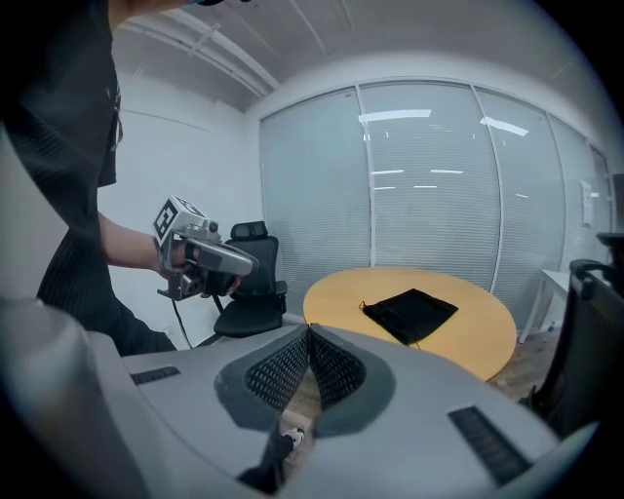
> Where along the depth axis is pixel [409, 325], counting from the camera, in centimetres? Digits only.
40.7
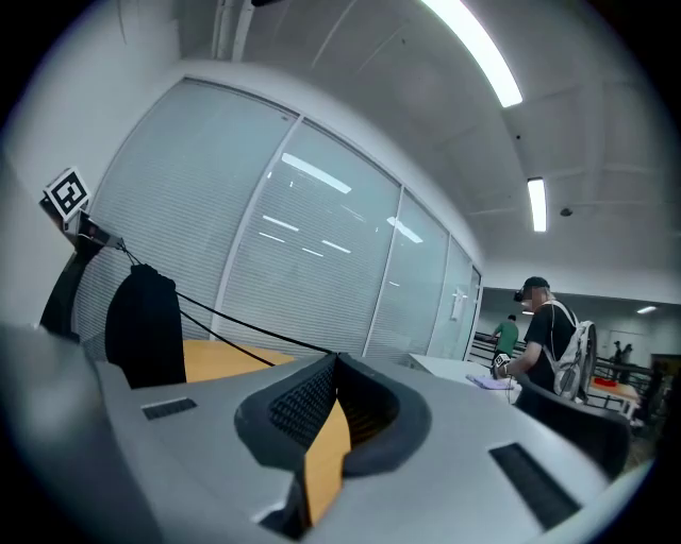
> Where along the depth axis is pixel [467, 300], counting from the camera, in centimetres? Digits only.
251.5
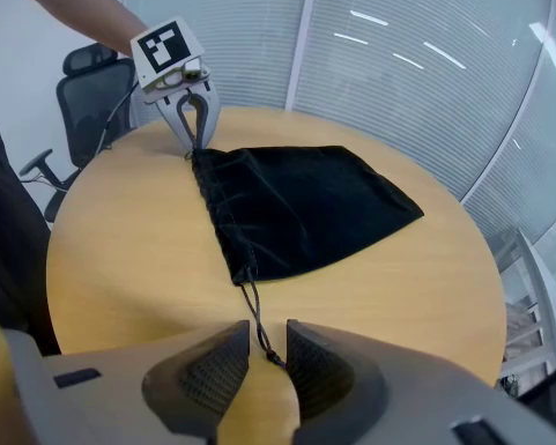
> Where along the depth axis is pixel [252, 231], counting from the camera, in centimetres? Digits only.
16.3
